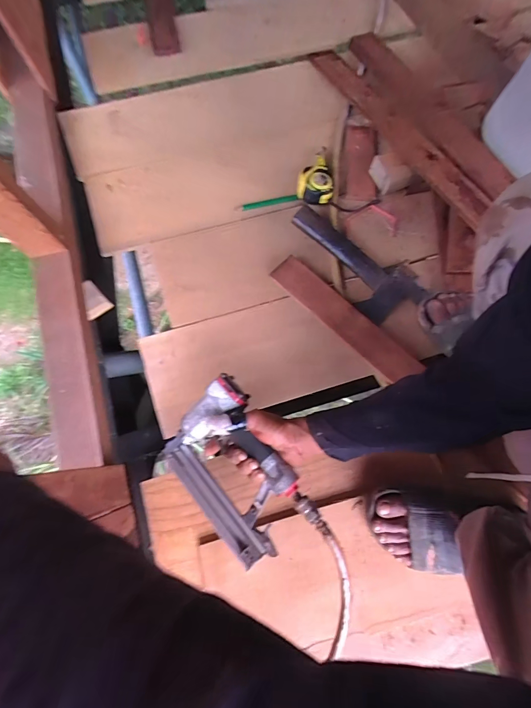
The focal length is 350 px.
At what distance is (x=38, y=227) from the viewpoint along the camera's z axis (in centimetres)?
56.9

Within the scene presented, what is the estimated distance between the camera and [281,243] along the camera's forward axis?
720 mm

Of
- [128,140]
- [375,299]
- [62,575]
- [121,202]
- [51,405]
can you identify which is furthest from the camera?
[128,140]

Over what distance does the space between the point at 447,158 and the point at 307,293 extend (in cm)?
41.1

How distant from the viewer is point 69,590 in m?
0.154

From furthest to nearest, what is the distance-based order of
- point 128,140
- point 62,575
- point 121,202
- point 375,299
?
point 128,140, point 121,202, point 375,299, point 62,575

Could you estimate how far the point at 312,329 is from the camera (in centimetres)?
66.0

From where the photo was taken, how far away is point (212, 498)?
0.514 m

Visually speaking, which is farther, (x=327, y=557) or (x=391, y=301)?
(x=391, y=301)

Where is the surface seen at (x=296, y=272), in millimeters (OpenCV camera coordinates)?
(60, -157, 672)

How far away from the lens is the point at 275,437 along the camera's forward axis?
1.596 ft

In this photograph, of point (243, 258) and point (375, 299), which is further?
point (243, 258)

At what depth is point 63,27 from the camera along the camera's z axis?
1143mm

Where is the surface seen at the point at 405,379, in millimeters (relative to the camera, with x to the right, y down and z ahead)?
(180, 33, 446)

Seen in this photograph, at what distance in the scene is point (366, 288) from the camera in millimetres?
677

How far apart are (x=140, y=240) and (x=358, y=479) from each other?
621 mm

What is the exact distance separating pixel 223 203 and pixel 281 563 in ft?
2.282

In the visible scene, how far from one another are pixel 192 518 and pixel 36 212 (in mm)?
561

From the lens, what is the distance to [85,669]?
0.126 m

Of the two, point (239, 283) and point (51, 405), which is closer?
point (51, 405)

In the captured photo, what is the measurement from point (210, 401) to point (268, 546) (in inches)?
8.58

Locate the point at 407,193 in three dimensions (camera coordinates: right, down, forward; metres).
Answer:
(0.308, -0.348, 0.751)

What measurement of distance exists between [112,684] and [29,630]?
0.136 ft
